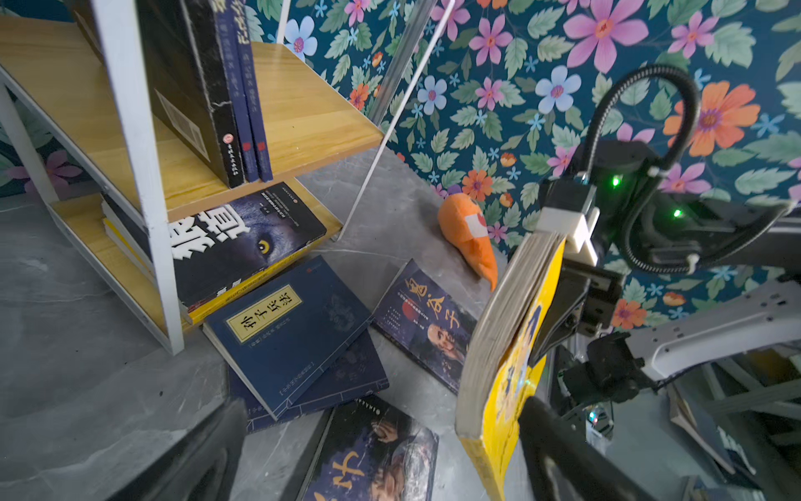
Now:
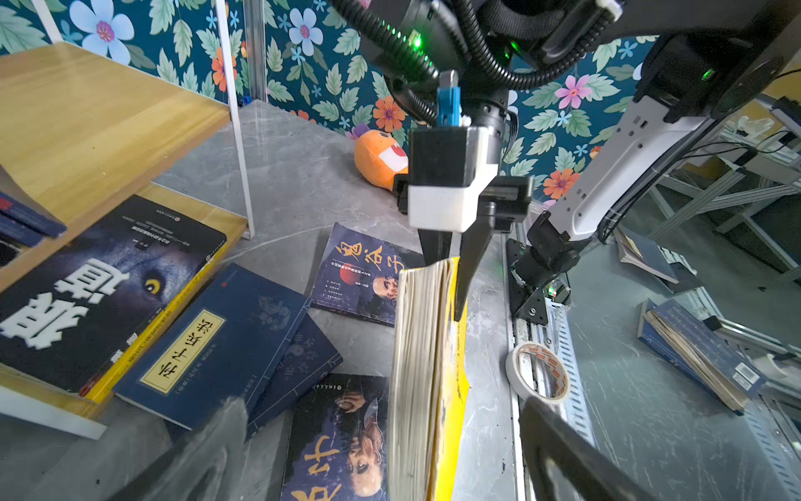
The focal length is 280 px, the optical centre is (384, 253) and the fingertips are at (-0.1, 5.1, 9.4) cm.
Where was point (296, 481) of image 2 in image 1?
[320, 484]
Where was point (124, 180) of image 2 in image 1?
[310, 159]
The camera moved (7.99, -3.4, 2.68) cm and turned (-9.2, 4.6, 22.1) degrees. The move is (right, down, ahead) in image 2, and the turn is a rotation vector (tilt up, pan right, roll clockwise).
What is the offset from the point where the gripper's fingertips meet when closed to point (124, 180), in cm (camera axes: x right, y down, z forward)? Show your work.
In image 1: (310, 159)
Lens distortion: small
Corrected for the turn = (310, 159) rotated by (9.2, -4.6, -22.1) degrees = (238, 147)
Shift in x = 238 − 124 = 114 px
Pixels from centre = 238 − 384 = -146 px
Depth = (focal length × move right − pixels from centre × move ahead) / shift = (280 × 7.99 − (-146) × 2.68) / 114 = (2237.2 − (-391.28)) / 114 = 2628.48 / 114 = 23.1 cm
Right of the camera ≈ -21.4 cm
Down from the camera ≈ -5.7 cm
From the fingertips = (right, down, depth) − fingertips = (-21.4, -5.7, 23.1) − (-0.1, 5.1, 9.4) = (-21.3, -10.8, 13.7) cm
Between the fingers? no
